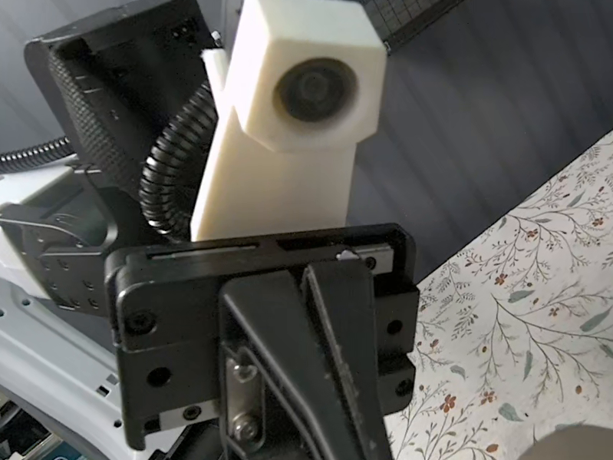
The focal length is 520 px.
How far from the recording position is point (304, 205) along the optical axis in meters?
0.18

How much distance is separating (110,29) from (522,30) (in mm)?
636

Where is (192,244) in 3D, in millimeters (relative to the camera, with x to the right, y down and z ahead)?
(-33, 5, 182)

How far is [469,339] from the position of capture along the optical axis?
1.728ft

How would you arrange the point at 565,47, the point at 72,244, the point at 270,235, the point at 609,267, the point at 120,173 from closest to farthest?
1. the point at 270,235
2. the point at 120,173
3. the point at 72,244
4. the point at 609,267
5. the point at 565,47

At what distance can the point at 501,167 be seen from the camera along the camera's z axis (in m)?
0.73

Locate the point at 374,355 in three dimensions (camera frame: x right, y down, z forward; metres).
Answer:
(0.020, 0.033, 0.146)

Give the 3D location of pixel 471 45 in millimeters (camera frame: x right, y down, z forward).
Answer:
(231, -242, 691)

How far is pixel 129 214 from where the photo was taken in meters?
0.25

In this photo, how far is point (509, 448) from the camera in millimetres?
385

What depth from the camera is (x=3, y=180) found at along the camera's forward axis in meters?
0.36

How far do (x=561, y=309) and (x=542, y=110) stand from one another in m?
0.37

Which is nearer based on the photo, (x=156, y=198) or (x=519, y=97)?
(x=156, y=198)

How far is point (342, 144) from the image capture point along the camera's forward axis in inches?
5.78

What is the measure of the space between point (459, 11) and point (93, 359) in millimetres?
568

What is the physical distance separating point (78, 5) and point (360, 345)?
25.91 inches

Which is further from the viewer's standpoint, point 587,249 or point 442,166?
point 442,166

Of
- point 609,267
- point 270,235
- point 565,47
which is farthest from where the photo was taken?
point 565,47

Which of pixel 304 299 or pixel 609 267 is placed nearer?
pixel 304 299

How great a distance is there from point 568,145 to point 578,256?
0.30m

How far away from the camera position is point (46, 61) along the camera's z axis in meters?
0.22

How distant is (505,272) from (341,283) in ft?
1.54

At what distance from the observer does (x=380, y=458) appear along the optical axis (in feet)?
0.40
